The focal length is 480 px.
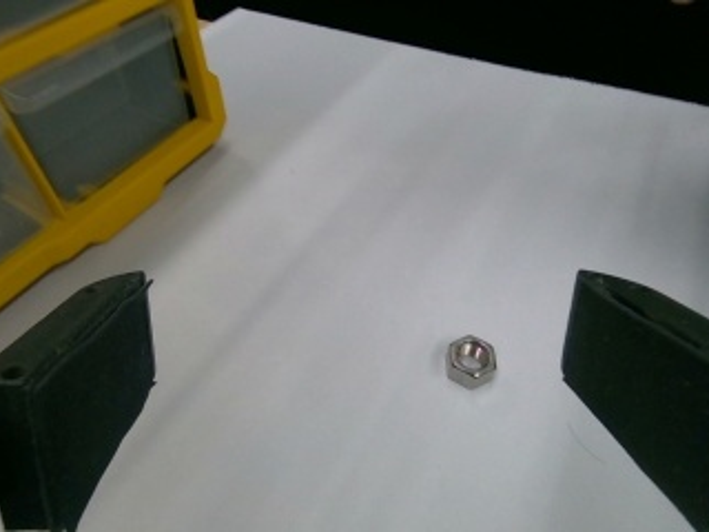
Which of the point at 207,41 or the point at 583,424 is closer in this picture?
the point at 583,424

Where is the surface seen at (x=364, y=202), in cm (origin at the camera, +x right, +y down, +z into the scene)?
(0.6, -4.0, 30.9)

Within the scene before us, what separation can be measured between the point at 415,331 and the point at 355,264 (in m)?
0.054

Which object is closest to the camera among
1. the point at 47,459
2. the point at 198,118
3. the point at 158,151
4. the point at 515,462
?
the point at 47,459

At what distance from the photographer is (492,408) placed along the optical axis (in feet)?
0.718

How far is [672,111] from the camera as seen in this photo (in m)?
0.376

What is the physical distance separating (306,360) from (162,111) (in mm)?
192

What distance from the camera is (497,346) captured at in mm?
241

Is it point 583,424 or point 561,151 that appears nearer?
point 583,424

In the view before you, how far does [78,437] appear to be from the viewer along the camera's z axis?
6.6 cm

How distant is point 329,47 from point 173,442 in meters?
0.383

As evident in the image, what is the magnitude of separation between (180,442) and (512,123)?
1.028ft

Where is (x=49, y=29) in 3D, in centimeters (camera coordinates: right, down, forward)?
(-14.4, -11.2, 21.2)

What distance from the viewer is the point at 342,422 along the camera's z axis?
0.213 metres

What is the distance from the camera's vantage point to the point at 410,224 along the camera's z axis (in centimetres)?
29.6

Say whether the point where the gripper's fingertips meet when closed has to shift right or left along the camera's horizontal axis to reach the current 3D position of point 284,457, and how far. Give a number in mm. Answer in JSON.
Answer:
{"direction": "left", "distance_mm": 29}

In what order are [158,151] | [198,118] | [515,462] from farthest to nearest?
[198,118]
[158,151]
[515,462]

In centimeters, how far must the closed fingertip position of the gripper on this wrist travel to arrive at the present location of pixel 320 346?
13.0

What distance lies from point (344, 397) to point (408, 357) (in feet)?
0.123

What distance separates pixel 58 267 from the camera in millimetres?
268

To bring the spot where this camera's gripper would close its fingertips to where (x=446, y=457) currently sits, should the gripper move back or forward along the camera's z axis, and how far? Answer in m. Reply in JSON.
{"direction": "forward", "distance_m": 0.091}

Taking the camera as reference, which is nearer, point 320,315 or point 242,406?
point 242,406

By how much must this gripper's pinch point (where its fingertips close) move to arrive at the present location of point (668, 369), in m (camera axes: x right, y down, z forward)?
(0.046, 0.009, -0.039)

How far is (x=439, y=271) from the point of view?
27.2cm

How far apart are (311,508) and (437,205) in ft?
0.632

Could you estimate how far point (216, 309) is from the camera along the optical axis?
0.251 meters

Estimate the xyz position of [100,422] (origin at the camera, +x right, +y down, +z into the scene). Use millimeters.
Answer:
(-40, 25, 72)
